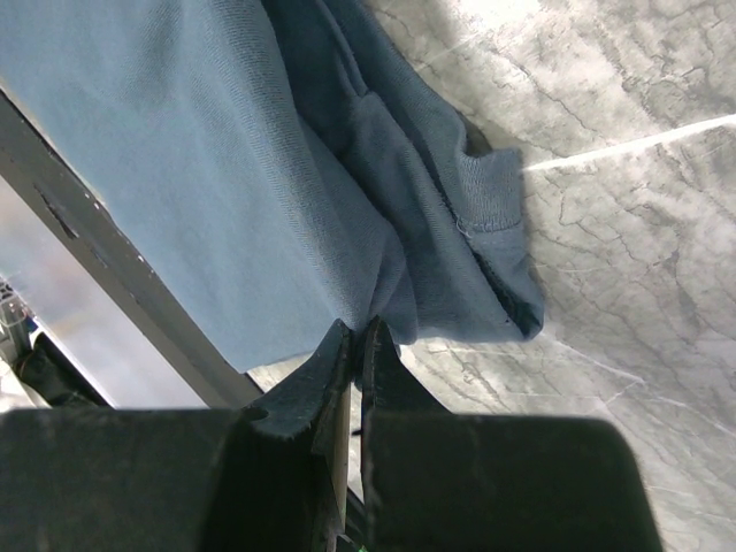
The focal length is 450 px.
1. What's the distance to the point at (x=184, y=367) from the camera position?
16.7 inches
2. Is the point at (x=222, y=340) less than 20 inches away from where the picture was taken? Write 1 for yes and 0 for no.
1
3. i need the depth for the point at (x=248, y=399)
14.8 inches
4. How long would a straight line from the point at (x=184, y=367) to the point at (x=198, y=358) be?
1.8 inches
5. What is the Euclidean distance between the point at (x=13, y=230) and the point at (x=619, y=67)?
24.9 inches
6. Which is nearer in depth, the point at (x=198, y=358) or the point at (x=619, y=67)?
The point at (x=619, y=67)
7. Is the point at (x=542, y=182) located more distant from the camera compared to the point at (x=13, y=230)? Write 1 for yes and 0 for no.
0
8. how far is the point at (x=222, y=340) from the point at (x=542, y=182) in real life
8.1 inches
